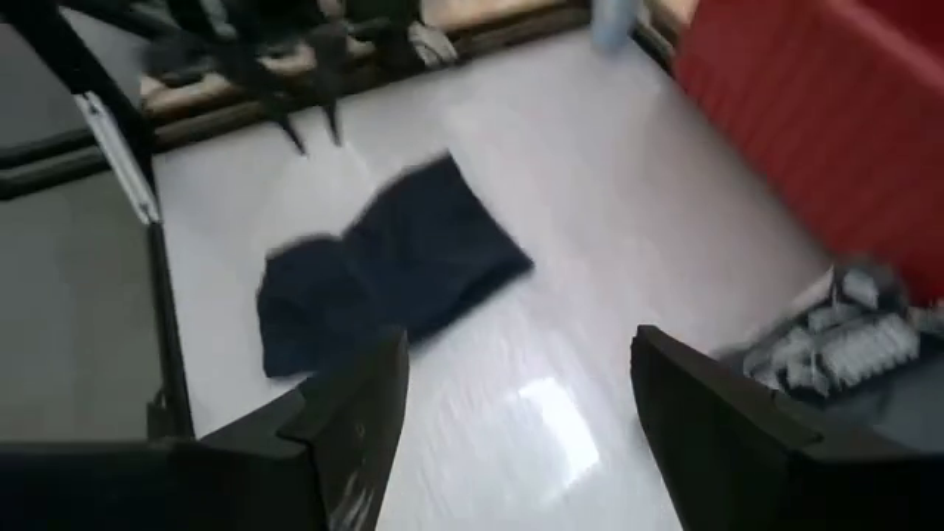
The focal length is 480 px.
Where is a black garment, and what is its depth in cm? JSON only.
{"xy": [424, 257], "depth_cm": 54.3}
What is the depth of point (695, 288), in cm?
54.0
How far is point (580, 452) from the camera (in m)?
0.44
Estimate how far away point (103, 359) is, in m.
0.49
